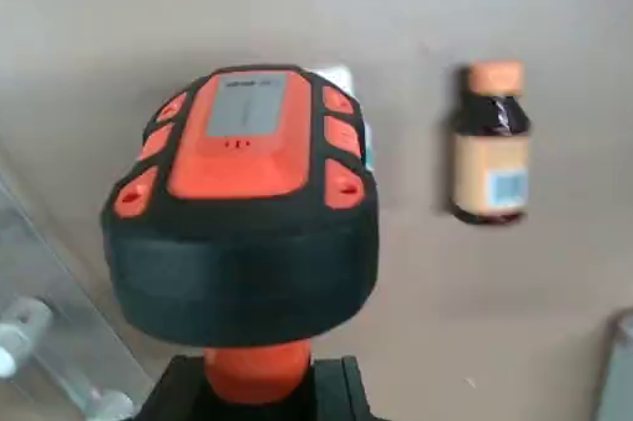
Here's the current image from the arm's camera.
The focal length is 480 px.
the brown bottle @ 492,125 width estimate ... 4.3cm
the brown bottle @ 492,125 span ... 9.9cm
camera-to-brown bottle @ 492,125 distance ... 28.6cm
